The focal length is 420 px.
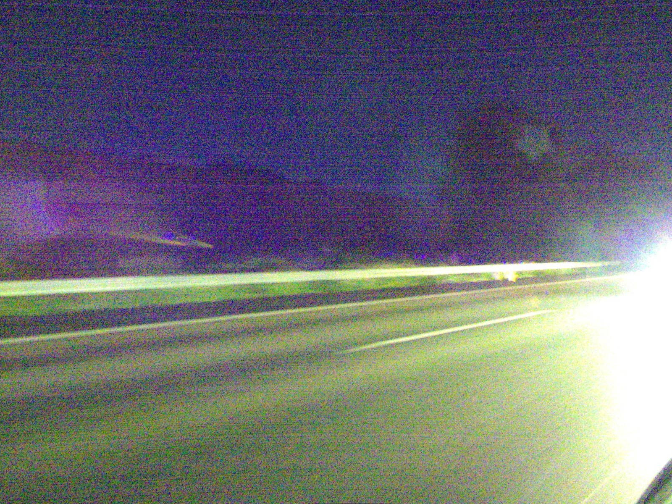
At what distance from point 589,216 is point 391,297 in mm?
40306

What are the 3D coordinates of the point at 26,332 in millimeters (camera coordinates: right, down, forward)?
(-5452, 1354, 7594)

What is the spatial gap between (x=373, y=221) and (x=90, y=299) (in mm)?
15838

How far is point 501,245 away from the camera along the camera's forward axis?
3333cm

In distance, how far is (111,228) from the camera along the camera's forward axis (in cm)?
1579

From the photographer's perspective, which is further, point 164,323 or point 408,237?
point 408,237

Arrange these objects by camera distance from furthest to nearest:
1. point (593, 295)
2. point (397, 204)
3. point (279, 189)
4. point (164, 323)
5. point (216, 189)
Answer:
point (397, 204) → point (279, 189) → point (216, 189) → point (593, 295) → point (164, 323)

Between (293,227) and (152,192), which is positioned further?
(293,227)

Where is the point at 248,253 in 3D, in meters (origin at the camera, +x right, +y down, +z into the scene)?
(-3.74, 0.06, 18.10)

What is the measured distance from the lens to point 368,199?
2371cm

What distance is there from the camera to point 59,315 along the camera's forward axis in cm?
947

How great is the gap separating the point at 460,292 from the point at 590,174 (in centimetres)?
3705

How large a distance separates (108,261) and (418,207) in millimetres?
17673

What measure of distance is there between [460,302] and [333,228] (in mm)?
11299

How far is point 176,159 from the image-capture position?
680 inches

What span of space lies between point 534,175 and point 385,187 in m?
11.1

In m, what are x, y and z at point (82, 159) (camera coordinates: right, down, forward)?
(-9.00, -3.17, 15.16)

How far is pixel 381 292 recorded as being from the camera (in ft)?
46.7

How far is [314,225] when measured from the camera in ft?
70.4

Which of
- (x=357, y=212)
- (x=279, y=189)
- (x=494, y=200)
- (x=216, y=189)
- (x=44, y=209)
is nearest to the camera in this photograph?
(x=44, y=209)

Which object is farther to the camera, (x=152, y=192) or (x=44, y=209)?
(x=152, y=192)

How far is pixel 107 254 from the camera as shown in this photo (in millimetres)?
14966

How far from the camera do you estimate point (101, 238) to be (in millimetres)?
15558
